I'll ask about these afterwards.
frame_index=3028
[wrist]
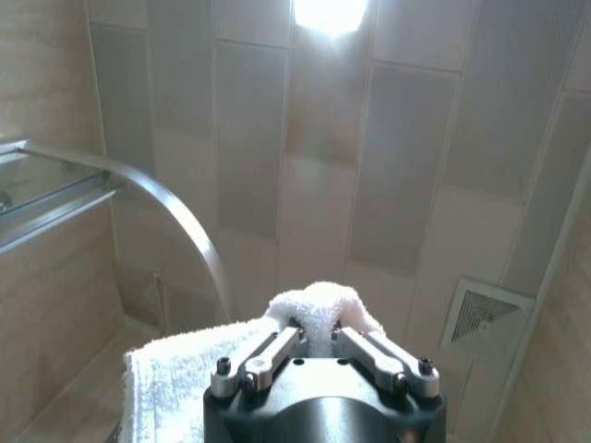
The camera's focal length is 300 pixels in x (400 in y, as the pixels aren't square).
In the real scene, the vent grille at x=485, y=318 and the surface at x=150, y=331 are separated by 1.62 m, point to point.
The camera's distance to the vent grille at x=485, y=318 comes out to 1.21 m.
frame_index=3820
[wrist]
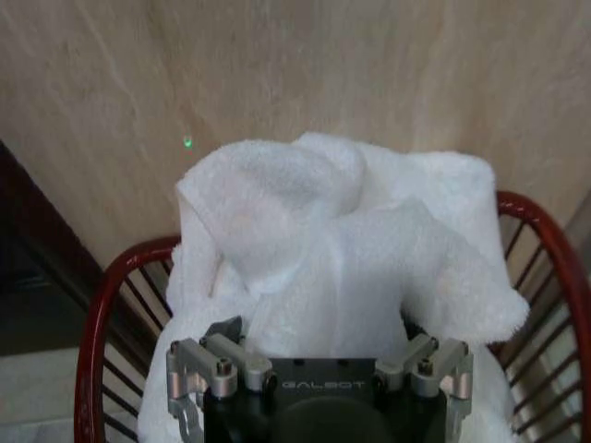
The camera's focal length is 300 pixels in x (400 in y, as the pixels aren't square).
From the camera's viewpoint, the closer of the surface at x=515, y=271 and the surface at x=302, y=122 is the surface at x=302, y=122.
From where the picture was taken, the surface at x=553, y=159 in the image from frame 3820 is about 0.27 m away.
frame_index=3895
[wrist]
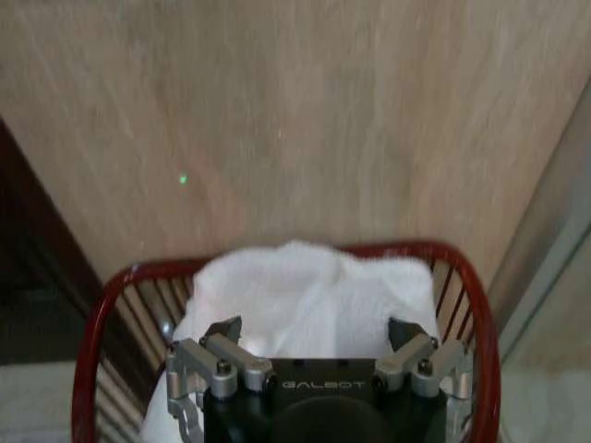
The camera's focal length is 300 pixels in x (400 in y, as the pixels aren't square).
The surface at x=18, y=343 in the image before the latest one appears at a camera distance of 0.67 m.
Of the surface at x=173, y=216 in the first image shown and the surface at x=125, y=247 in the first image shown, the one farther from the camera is the surface at x=125, y=247 in the first image shown.
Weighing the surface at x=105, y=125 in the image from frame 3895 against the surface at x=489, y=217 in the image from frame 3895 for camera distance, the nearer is the surface at x=105, y=125 in the image from frame 3895.
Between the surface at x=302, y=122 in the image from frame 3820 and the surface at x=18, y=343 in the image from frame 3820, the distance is 0.80 m.
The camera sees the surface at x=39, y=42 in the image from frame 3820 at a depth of 0.21 m.
